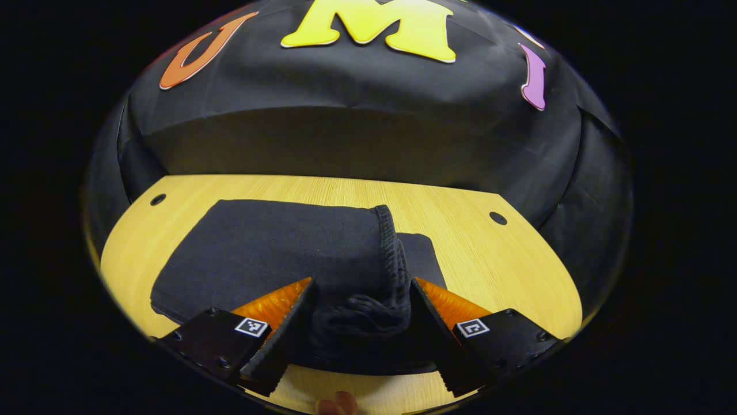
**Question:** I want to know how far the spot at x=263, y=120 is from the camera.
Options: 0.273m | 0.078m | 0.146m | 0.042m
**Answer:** 0.273m

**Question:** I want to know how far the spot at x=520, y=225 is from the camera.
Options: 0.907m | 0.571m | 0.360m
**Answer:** 0.360m

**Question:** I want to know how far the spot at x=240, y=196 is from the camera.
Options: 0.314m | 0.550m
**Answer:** 0.314m

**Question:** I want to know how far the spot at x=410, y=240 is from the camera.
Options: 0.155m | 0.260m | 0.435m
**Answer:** 0.260m

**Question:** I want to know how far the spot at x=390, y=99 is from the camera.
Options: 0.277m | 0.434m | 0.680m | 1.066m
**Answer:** 0.277m

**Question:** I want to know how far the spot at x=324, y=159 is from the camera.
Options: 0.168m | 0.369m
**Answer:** 0.369m

